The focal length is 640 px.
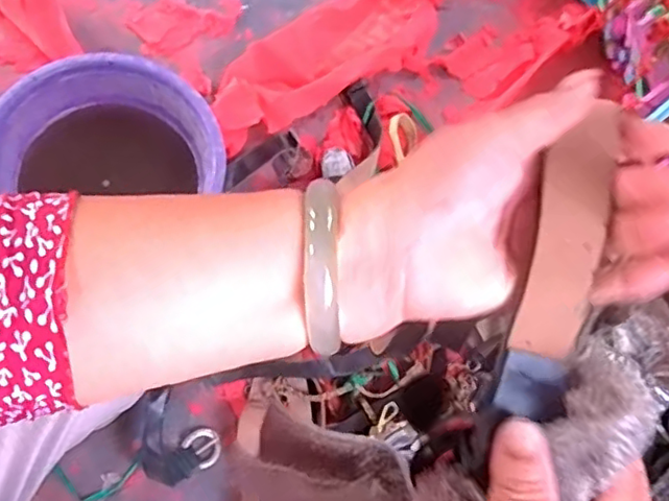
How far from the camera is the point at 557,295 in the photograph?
28.0 centimetres

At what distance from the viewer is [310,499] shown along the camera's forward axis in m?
0.360

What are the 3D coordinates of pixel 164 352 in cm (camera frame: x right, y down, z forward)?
(-7.2, 4.3, 25.9)

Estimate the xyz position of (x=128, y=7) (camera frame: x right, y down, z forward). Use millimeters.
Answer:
(-316, -368, 959)

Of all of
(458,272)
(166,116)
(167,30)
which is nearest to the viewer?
(458,272)

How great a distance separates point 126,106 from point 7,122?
0.159 meters

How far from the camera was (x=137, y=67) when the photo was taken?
32.26 inches

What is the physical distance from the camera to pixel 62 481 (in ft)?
2.281

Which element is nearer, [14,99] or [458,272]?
[458,272]

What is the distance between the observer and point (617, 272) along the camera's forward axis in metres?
0.288

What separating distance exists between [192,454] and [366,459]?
0.450 m

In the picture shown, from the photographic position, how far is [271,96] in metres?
0.906

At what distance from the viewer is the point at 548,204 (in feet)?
0.943

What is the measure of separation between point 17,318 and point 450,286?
0.177 m

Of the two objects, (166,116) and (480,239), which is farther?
(166,116)

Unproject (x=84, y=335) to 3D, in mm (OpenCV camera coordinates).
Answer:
(-102, 35, 247)

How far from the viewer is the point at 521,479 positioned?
0.255 metres

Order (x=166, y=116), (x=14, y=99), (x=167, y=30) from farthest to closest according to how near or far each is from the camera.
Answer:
(x=167, y=30), (x=166, y=116), (x=14, y=99)

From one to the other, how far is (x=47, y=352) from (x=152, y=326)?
0.046 metres

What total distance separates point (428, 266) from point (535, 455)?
8.3 centimetres

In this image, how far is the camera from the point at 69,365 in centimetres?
25.4

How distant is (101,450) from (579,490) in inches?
24.68

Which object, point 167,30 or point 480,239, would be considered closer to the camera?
point 480,239
